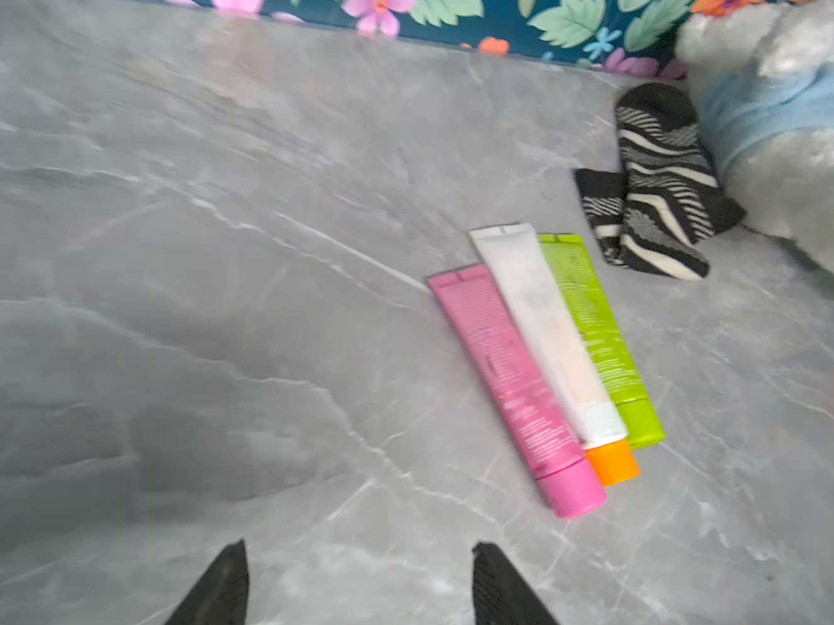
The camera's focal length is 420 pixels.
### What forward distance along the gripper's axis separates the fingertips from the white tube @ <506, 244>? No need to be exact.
23 centimetres in the pointing direction.

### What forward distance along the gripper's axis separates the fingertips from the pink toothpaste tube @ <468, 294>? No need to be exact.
19 centimetres in the pointing direction.

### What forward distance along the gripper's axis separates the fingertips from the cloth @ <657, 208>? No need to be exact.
28 centimetres in the pointing direction.

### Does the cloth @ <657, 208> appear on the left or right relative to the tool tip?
I'm going with right.

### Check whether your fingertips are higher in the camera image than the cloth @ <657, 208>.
Nope.

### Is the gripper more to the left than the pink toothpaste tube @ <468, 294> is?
Yep.

